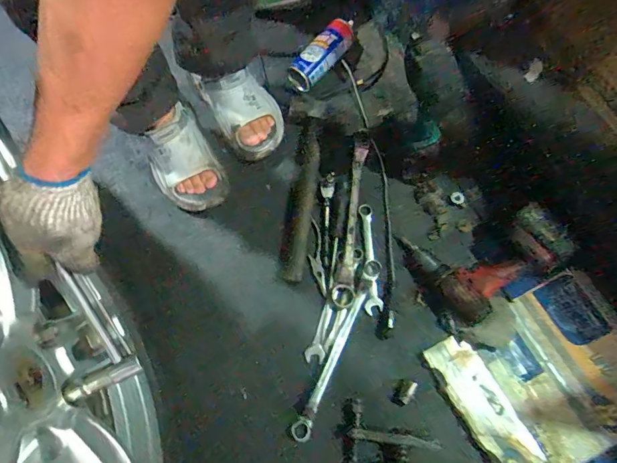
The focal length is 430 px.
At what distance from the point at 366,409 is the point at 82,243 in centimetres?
53.7

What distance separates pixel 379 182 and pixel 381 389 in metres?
0.400

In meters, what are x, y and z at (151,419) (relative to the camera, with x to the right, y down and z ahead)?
(-0.247, 0.296, 0.673)

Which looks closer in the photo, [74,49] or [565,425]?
[74,49]

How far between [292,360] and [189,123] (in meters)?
0.497

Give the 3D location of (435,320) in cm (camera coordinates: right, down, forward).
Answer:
(23.6, 16.5, 79.1)

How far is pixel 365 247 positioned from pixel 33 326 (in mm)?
551

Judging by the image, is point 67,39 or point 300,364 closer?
point 67,39

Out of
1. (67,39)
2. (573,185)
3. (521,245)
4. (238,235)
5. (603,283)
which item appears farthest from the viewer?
(238,235)

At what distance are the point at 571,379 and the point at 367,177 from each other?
0.523 m

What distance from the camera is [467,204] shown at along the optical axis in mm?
852

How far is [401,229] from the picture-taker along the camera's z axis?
0.852 m

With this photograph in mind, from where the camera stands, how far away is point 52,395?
0.463 metres

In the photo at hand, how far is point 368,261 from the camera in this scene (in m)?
0.828

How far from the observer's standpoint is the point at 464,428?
2.417 feet

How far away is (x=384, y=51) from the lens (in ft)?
3.075

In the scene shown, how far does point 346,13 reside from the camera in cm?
97.0

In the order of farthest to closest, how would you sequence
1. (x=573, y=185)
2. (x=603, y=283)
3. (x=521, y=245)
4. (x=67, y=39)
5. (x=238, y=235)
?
1. (x=238, y=235)
2. (x=521, y=245)
3. (x=603, y=283)
4. (x=573, y=185)
5. (x=67, y=39)

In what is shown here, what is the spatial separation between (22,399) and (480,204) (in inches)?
30.32

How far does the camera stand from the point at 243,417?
29.09 inches

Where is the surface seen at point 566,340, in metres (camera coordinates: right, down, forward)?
(0.473, 0.201, 0.785)

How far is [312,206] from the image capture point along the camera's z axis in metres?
0.864
